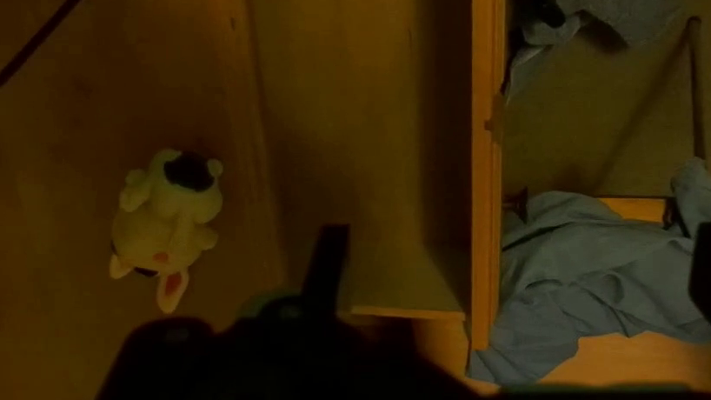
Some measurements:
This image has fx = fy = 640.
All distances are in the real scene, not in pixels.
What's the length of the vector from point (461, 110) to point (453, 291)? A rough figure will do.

My estimate is 144 millimetres.

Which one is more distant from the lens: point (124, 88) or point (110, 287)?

I'd go with point (110, 287).

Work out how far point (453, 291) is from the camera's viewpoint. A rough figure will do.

I'd say 507 millimetres.

